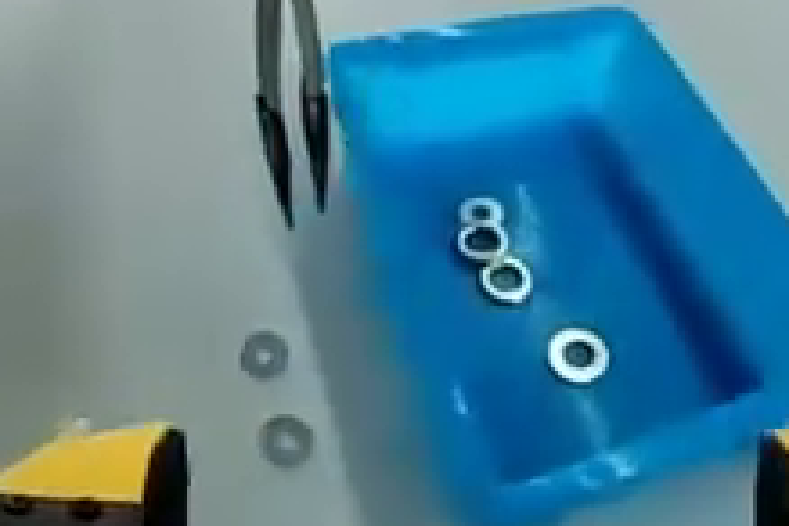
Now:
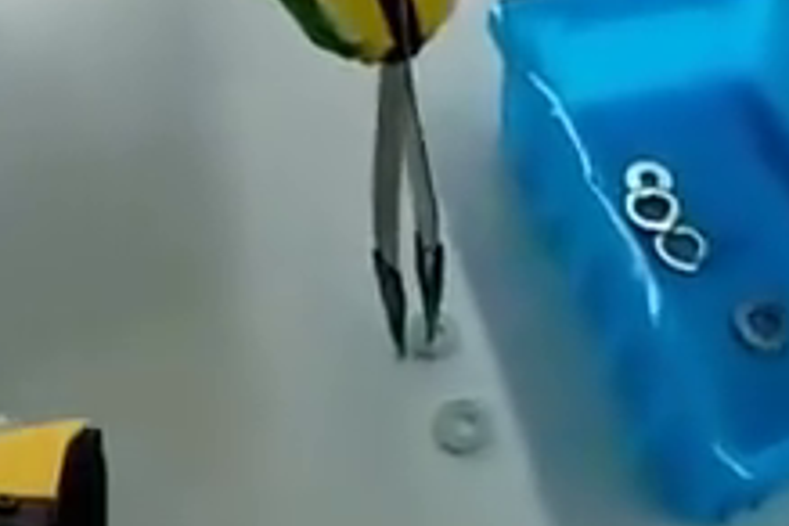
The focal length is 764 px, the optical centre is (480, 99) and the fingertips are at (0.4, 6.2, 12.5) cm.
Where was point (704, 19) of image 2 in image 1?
[547, 61]
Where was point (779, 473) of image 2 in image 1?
[579, 497]
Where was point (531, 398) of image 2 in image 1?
[353, 418]
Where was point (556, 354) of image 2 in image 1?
[379, 379]
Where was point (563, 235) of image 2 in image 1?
[392, 269]
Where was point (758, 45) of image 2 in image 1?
[602, 83]
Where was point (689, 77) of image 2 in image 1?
[530, 115]
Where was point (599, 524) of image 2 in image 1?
out of view
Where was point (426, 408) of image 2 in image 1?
[256, 421]
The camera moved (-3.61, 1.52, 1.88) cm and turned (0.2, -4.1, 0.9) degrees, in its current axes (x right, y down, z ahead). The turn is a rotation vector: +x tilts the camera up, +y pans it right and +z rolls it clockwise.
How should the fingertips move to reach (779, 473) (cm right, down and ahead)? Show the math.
Same point in image 1: (579, 497)
Lens distortion: too large to triangulate
Depth by eye ≈ 13.2 cm
Right of the camera ≈ 6.0 cm
Down from the camera ≈ 7.5 cm
Offset = (right, down, depth) - fingertips = (6.0, 7.5, 13.2) - (0.4, 6.2, 12.5) = (5.6, 1.3, 0.7) cm
Between the fingers? no
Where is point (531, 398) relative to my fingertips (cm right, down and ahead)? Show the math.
Same point in image 1: (353, 418)
Lens distortion: too large to triangulate
Depth by eye ≈ 19.8 cm
Right of the camera ≈ 1.4 cm
Down from the camera ≈ 8.2 cm
Offset = (right, down, depth) - fingertips = (1.4, 8.2, 19.8) - (0.4, 6.2, 12.5) = (1.0, 2.0, 7.3) cm
Between the fingers? no
